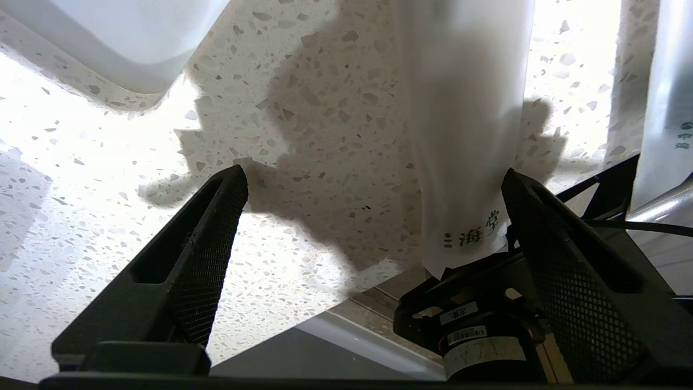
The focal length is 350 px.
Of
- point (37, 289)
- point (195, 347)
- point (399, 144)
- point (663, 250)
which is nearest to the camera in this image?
point (195, 347)

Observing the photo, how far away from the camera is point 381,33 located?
0.095 meters

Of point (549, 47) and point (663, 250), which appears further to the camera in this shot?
point (663, 250)

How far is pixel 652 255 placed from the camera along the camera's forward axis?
0.853 ft

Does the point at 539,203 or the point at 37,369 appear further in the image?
the point at 37,369

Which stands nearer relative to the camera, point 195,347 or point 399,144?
point 195,347

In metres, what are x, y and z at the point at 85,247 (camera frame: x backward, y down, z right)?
(-0.165, 0.024, -0.123)

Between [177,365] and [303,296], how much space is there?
0.436ft

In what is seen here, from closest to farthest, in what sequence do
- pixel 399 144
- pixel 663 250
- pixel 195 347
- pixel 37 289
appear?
pixel 195 347 → pixel 399 144 → pixel 37 289 → pixel 663 250

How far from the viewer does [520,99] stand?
107 millimetres

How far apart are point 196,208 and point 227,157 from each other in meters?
0.027

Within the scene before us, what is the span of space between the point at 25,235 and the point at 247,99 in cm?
13.4

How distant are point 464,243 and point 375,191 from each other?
0.042m

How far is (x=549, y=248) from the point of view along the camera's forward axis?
9.9 centimetres

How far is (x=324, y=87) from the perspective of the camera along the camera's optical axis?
107mm

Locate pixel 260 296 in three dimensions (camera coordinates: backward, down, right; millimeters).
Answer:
(-193, 54, -47)

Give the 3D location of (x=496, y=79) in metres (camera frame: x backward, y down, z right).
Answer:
(-0.100, -0.034, 0.043)

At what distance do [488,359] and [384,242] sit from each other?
0.206m

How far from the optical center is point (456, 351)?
0.319 meters

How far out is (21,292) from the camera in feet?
0.636

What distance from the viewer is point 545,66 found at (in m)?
0.101

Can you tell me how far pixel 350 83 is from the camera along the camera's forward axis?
0.346 ft
